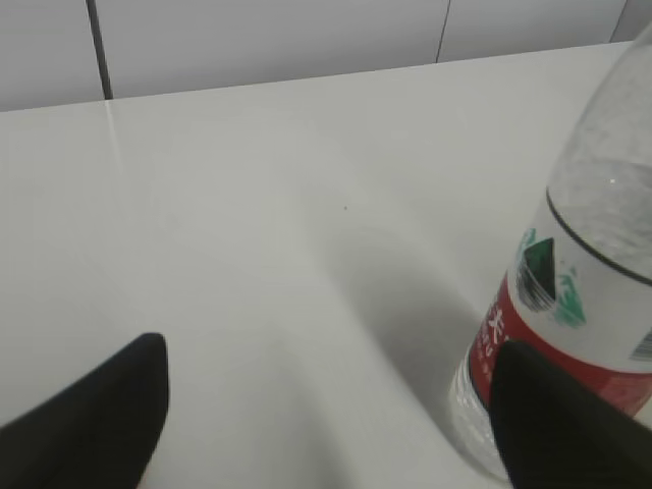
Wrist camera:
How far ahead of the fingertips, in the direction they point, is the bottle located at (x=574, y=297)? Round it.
1 in
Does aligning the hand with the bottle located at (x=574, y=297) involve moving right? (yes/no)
yes
